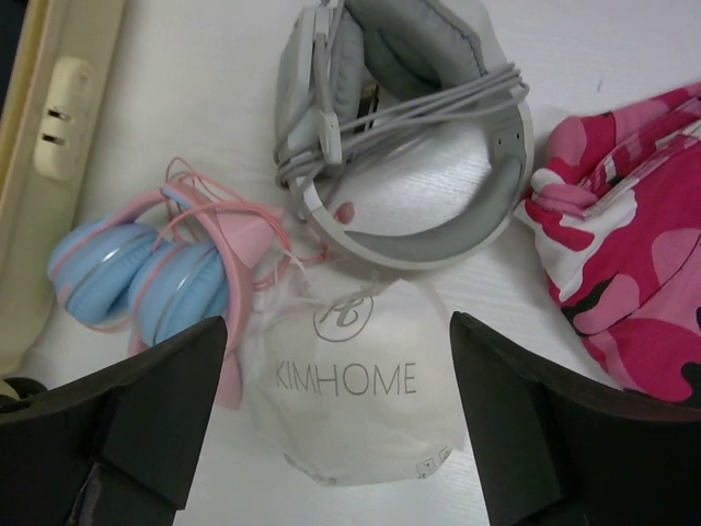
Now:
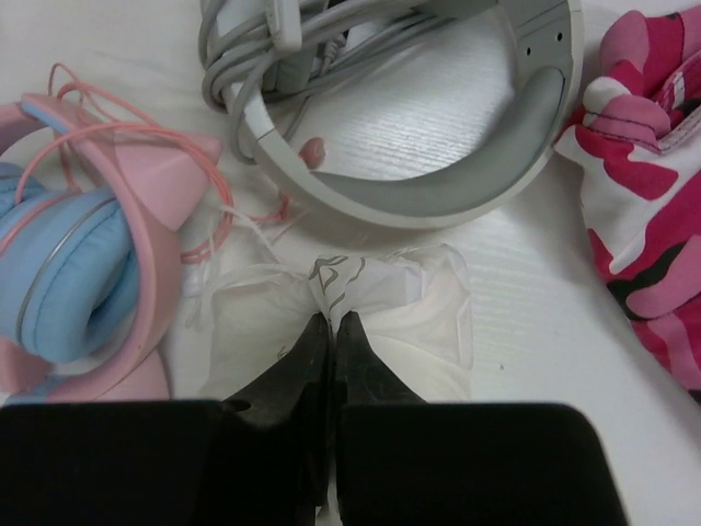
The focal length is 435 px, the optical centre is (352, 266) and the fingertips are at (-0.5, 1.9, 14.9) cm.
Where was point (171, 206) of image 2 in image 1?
[251, 253]
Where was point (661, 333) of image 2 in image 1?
[599, 346]
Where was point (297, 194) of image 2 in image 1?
[333, 244]
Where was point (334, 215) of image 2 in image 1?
[359, 261]
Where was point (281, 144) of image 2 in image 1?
[325, 214]
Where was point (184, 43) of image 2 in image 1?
[256, 136]
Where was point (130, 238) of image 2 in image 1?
[225, 274]
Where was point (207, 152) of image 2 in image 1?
[276, 217]
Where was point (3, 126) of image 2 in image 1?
[148, 202]
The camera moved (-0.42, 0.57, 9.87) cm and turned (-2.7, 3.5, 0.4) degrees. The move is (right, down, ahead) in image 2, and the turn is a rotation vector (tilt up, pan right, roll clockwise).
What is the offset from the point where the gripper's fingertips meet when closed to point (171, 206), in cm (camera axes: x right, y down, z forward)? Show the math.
Same point in image 1: (251, 253)
Lens distortion: small
Without the rotation = (251, 253) rotated by (2.7, -3.5, -0.4) degrees = (222, 233)
Parallax in x = 222 - 171 = 51 px
Pixels from centre = 222 - 352 = -130 px
Depth = (focal length * move right - pixels from centre * move ahead) / parallax = (435 * (-0.42) - (-130) * 9.87) / 51 = (-182.7 - (-1283.1)) / 51 = 1100.4 / 51 = 21.6 cm
Right of the camera = (x - centre x) * depth / focal length = (171 - 352) * 21.6 / 435 = -9.0 cm
Down from the camera = (y - centre y) * depth / focal length = (206 - 266) * 21.6 / 435 = -3.0 cm
Offset = (right, down, depth) - fingertips = (-9.0, -3.0, 21.6) - (-0.5, 1.9, 14.9) = (-8.5, -4.9, 6.7) cm
Between the fingers? no
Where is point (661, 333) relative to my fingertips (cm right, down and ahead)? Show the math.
Same point in image 1: (599, 346)
Lens distortion: small
Without the rotation = (599, 346) rotated by (2.7, -3.5, -0.4) degrees = (564, 321)
Parallax in x = 564 - 661 = -97 px
Pixels from centre = 564 - 352 = 212 px
Depth = (focal length * move right - pixels from centre * move ahead) / parallax = (435 * (-0.42) - 212 * 9.87) / (-97) = (-182.7 - 2092.44) / (-97) = -2275.14 / (-97) = 23.5 cm
Right of the camera ≈ 17.0 cm
Down from the camera ≈ 3.7 cm
Offset = (right, down, depth) - fingertips = (17.0, 3.7, 23.5) - (-0.5, 1.9, 14.9) = (17.5, 1.8, 8.6) cm
Between the fingers? no
